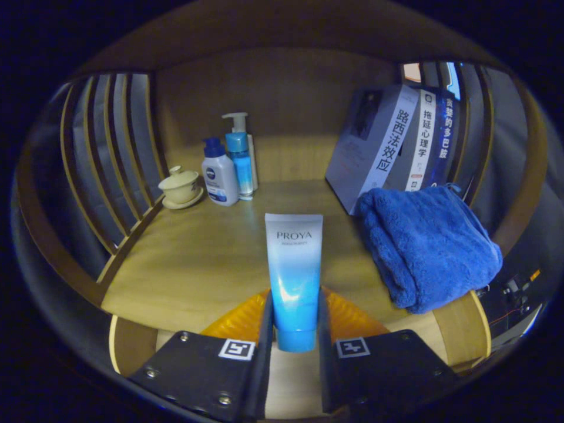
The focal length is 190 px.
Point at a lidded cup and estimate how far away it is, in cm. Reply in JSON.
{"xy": [180, 187], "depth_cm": 29.6}
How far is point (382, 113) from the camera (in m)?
0.22
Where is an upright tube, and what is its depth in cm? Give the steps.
Pixel: (294, 276)
Edges: (270, 282), (320, 284)
Span in the image = √((320 - 270)² + (284 - 282)²) = 50 px
Actual span ≈ 3.4 cm
Depth = focal length × actual span / span in the image = 190 × 3.4 / 50 = 12.9 cm
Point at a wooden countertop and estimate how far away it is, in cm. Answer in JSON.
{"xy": [193, 264], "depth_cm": 21.8}
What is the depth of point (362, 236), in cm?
26.5
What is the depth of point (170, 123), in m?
0.29
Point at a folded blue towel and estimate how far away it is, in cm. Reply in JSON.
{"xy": [425, 247], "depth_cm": 15.6}
